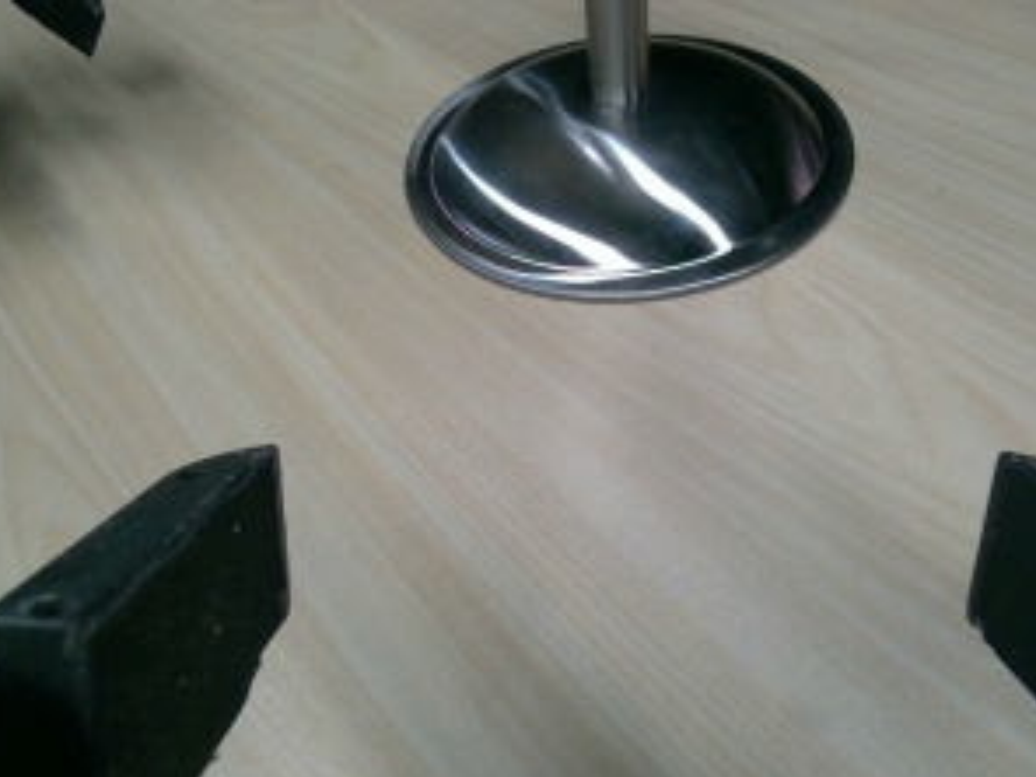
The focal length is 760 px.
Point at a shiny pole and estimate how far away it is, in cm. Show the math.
Location: (607, 68)
Edges: (589, 54), (645, 54)
Apparent size = 645 - 589 = 56 px
Real size ≈ 1.7 cm
Distance = focal length × real size / apparent size = 760 × 1.7 / 56 = 23.1 cm
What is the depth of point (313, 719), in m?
0.155
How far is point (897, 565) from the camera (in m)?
0.161
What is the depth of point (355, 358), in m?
0.214
